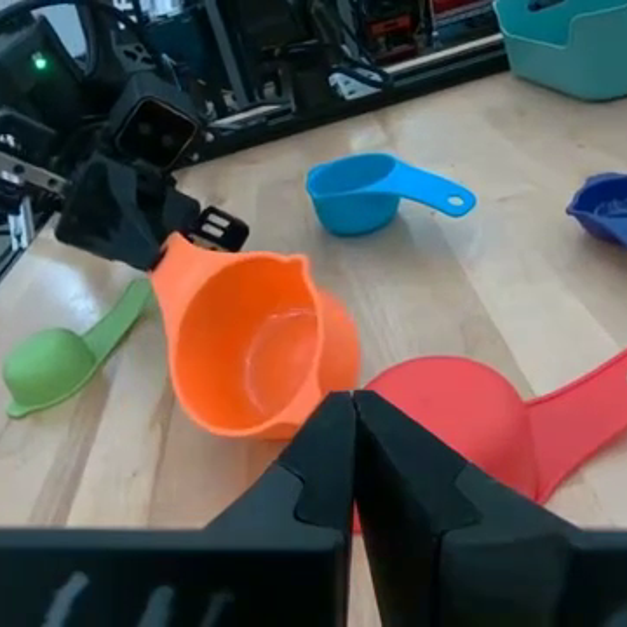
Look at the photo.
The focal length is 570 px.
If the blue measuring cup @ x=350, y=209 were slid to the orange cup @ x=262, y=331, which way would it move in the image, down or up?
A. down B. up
A
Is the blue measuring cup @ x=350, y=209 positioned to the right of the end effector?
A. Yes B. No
A
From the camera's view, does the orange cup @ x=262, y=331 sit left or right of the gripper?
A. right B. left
B
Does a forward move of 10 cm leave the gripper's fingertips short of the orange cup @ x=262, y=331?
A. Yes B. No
A
